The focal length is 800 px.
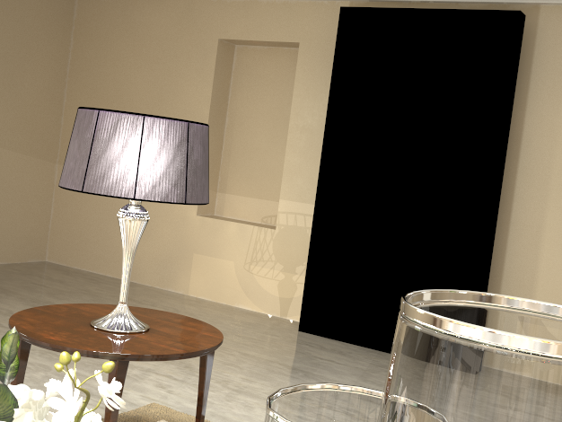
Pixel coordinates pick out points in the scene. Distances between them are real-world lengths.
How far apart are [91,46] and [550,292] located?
4.11 metres

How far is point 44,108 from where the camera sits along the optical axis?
21.4 feet

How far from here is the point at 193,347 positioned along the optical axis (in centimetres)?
244

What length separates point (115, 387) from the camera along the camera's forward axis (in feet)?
3.78

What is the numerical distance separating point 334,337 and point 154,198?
9.83 ft

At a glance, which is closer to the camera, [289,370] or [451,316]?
[451,316]

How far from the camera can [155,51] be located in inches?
245

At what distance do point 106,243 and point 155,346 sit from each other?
4201mm

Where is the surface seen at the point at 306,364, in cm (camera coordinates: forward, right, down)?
(443, 14, 85)

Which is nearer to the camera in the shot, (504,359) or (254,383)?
(504,359)

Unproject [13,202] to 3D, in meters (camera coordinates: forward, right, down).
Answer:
(6.40, -2.14, -0.07)

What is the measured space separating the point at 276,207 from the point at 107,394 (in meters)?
4.82

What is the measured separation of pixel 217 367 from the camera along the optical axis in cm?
414

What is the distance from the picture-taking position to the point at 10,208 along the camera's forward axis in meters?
6.39

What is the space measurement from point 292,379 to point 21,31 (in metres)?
3.74

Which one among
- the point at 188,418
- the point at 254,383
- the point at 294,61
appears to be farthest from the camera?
the point at 294,61

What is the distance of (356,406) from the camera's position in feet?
3.55

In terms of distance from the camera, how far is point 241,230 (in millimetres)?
5815

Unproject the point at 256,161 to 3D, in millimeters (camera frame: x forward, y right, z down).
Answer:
(6028, -186, -378)

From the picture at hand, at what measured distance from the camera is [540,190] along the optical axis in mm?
4743

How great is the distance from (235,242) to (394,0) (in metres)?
2.05

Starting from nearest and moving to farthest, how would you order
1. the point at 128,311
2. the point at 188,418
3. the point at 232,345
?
the point at 128,311 < the point at 188,418 < the point at 232,345

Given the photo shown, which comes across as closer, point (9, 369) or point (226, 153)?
point (9, 369)
